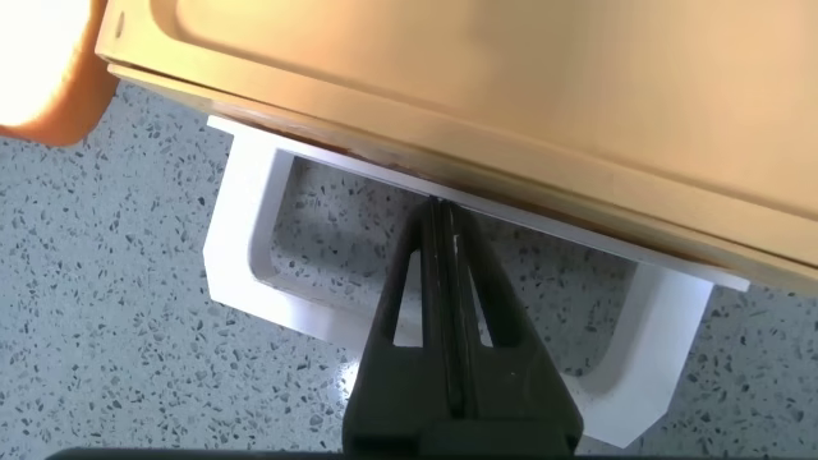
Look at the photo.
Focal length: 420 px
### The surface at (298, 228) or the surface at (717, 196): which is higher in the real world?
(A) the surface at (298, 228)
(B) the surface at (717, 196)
B

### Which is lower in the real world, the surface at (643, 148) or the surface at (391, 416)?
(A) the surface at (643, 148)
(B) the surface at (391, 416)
A

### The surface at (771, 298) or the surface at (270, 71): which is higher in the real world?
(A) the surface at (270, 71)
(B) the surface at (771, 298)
A

